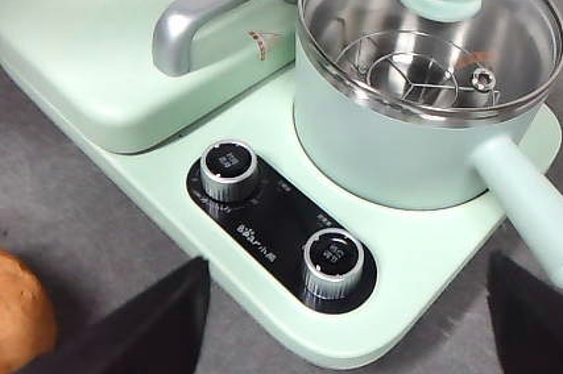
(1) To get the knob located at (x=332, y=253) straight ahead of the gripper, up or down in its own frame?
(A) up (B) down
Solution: (B) down
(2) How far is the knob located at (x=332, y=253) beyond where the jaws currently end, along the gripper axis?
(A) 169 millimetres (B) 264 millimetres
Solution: (A) 169 millimetres
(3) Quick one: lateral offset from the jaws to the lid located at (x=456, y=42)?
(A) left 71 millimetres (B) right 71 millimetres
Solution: (B) right 71 millimetres
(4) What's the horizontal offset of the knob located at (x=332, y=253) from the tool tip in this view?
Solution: left 9 millimetres
